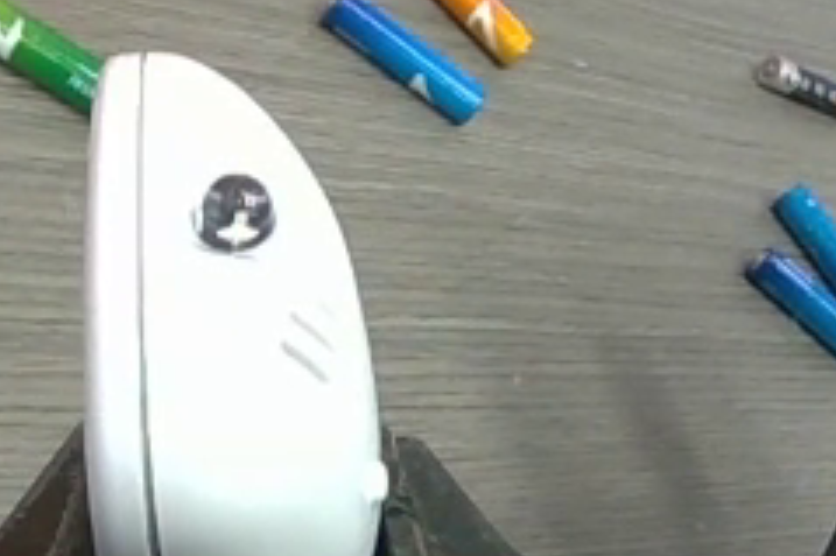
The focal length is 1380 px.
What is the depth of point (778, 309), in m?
0.366
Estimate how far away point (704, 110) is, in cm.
40.5
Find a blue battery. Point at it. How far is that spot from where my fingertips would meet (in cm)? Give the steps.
Where the fingertips would meet: pixel (259, 476), depth ~ 14.9 cm
Blue battery: pixel (362, 22), depth ~ 32.3 cm
Forward = object depth - fingertip depth = 32.3 - 14.9 = 17.4 cm
Right of the fingertips ~ 2.0 cm
Down from the fingertips ~ -8.5 cm
Straight-line distance = sqrt(forward**2 + right**2 + down**2) = sqrt(17.4**2 + 2.0**2 + (-8.5)**2) = 19.5 cm
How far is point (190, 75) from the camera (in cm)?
10.2
